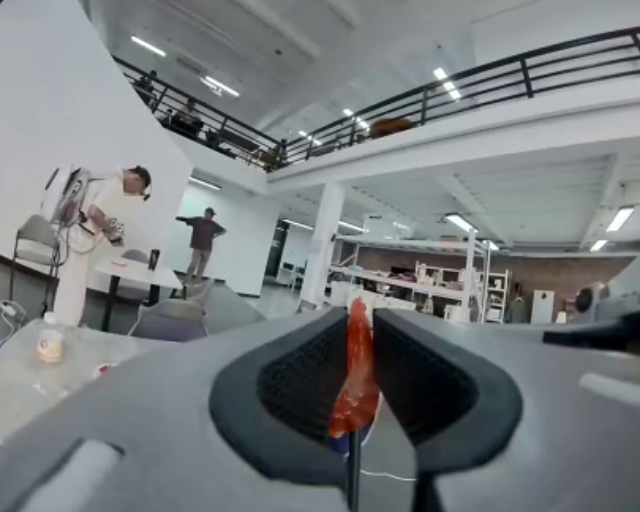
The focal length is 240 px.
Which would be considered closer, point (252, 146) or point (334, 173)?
point (334, 173)

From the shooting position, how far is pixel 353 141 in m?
3.525

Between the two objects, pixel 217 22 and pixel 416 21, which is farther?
pixel 217 22

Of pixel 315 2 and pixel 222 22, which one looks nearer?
pixel 315 2

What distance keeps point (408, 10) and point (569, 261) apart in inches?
279.02

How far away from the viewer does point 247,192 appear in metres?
6.239

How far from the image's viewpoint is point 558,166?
1.781m

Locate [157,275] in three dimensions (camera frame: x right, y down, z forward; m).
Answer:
(-1.424, 0.228, 2.008)

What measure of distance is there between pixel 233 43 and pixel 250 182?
4014 mm

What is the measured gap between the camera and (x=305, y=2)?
3327 mm

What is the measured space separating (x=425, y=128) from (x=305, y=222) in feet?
16.628

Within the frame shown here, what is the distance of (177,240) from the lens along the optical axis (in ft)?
17.690

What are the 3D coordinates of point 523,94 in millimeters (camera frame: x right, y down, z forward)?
(1963, -1481, 1423)

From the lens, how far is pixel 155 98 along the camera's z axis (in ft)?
12.073

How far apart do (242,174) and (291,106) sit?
2542 millimetres

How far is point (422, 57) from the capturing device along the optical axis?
3.900m

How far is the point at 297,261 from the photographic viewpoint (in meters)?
7.445
